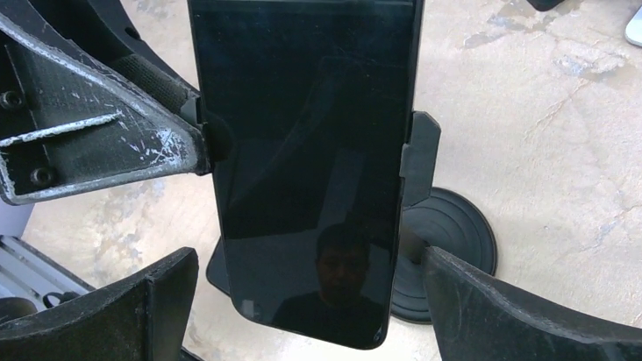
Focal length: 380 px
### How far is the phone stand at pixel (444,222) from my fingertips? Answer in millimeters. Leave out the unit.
187

